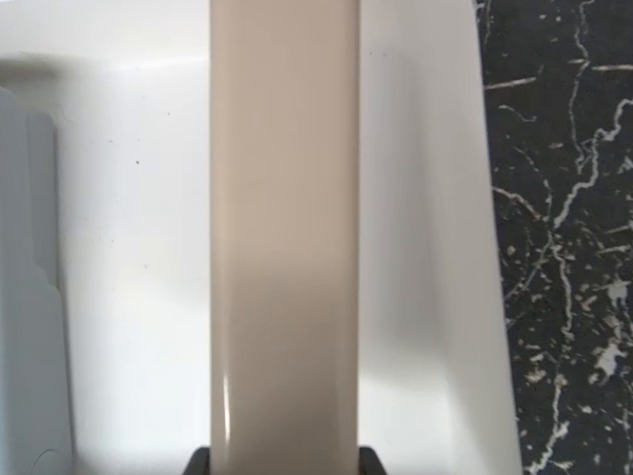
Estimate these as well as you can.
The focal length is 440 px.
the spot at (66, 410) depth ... 7 in
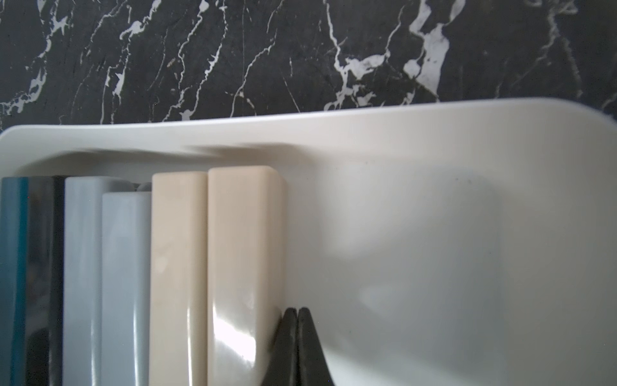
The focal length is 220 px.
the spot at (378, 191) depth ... 4 in
